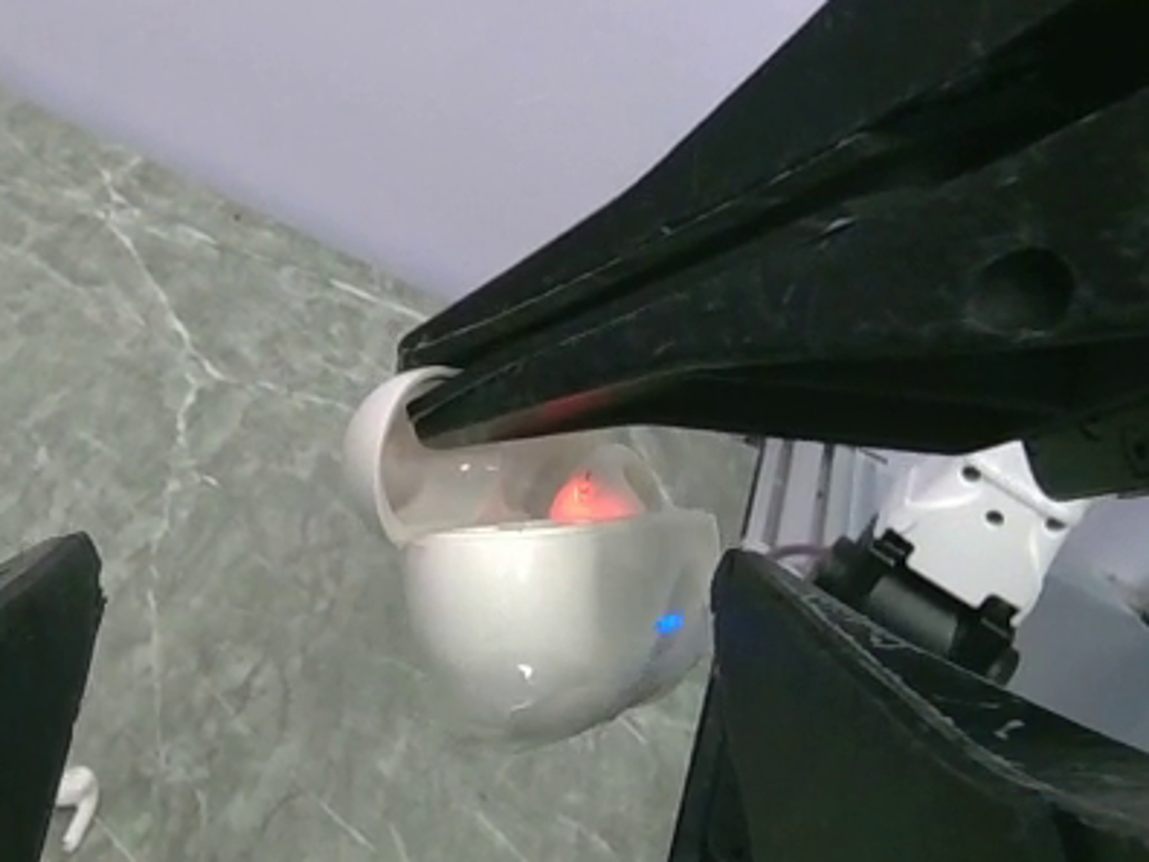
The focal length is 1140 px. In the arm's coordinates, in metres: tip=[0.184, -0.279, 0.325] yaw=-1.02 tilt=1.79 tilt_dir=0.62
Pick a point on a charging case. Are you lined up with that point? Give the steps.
Charging case: at (552, 567)
Going straight down, the gripper lands at: (403, 571)
Offset right in the picture: about 0.012 m
Offset up in the picture: about -0.017 m
Picture right, in the arm's axes = (cos(yaw), sin(yaw)) = (cos(-1.02), sin(-1.02)) = (0.523, -0.852)
Picture up, in the arm's axes = (-sin(yaw), cos(yaw)) = (0.852, 0.523)
Move = offset right * picture right + offset up * picture up = 0.012 * (0.523, -0.852) + (-0.017) * (0.852, 0.523) = (-0.008, -0.019) m
New position = tip + move = (0.184, -0.279) + (-0.008, -0.019) = (0.176, -0.298) m
Distance to move = sqrt((-0.008)^2 + (-0.019)^2) = 0.021 m
Lined up (within 0.02 m)? 0.021 >= 0.02, so no
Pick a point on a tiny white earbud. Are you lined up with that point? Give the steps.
Tiny white earbud: at (88, 779)
Going straight down, the gripper lands at: (403, 571)
Offset right in the picture: about -0.055 m
Offset up in the picture: about 0.159 m (as if seen from straight overhead; perspective puts the point's pixel below the landing spot)
Picture right, in the arm's axes = (cos(yaw), sin(yaw)) = (cos(-1.02), sin(-1.02)) = (0.523, -0.852)
Picture up, in the arm's axes = (-sin(yaw), cos(yaw)) = (0.852, 0.523)
Move = offset right * picture right + offset up * picture up = -0.055 * (0.523, -0.852) + 0.159 * (0.852, 0.523) = (0.107, 0.130) m
New position = tip + move = (0.184, -0.279) + (0.107, 0.130) = (0.291, -0.149) m
Distance to move = sqrt(0.107^2 + 0.130^2) = 0.168 m
Lined up (within 0.02 m)? 0.168 >= 0.02, so no
